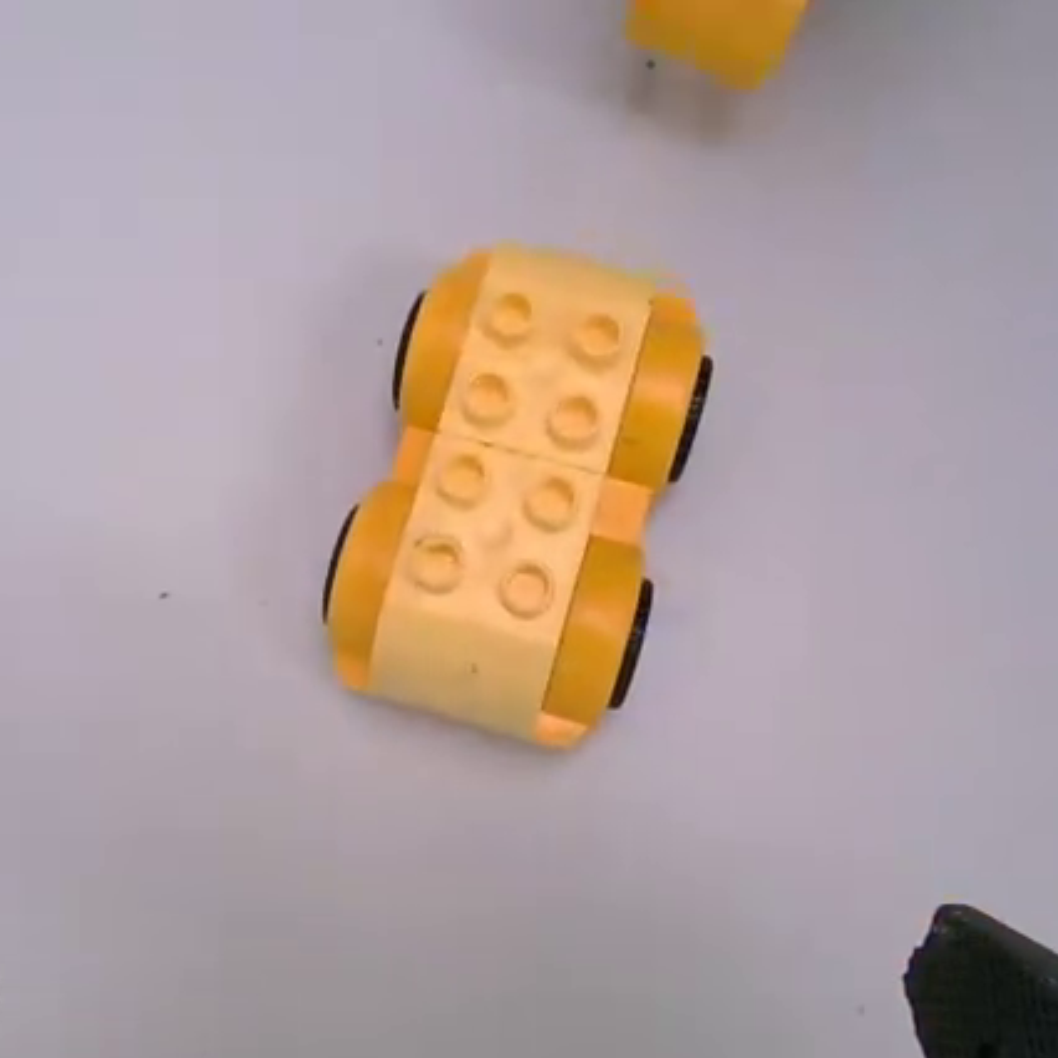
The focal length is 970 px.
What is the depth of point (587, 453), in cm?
17.3
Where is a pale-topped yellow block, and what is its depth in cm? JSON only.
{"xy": [542, 383], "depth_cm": 17.6}
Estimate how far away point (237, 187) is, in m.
0.233
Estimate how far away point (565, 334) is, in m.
0.177
